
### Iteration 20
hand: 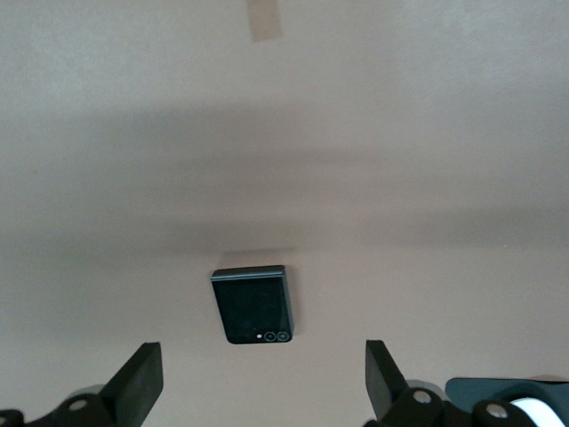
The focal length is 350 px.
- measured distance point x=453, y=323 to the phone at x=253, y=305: 8.0 inches
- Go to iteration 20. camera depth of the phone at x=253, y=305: 13.4 inches

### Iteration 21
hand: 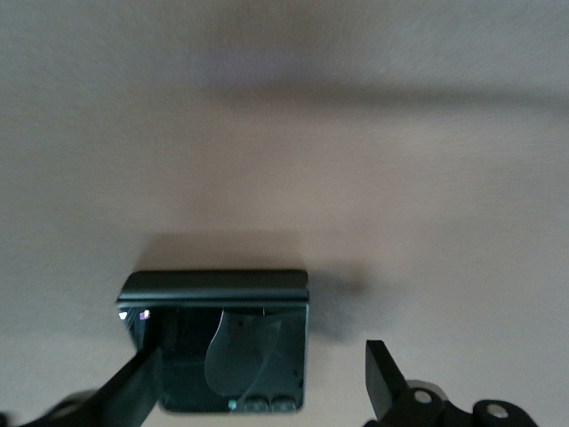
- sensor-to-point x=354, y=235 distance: 5.2 inches
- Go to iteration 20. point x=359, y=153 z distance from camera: 11.4 inches
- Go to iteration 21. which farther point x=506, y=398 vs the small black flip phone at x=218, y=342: Point x=506, y=398
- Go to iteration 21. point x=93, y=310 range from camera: 6.0 inches
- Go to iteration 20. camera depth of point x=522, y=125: 10.6 inches
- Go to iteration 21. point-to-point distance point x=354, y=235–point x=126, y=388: 3.8 inches
